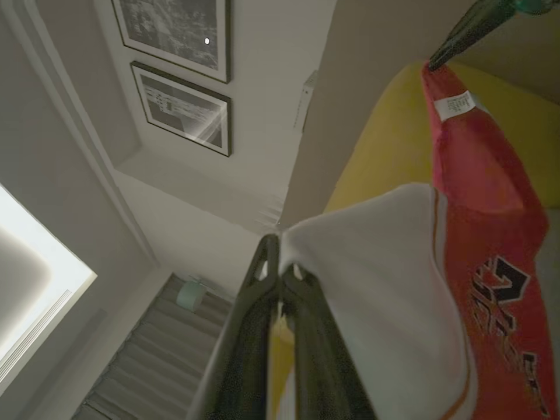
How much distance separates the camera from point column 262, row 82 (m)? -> about 1.37 m
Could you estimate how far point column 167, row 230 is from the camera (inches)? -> about 108 in
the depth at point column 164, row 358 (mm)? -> about 3209 mm
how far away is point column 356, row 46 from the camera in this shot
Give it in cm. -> about 85 cm
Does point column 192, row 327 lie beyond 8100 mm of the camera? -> no
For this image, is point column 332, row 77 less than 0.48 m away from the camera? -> no
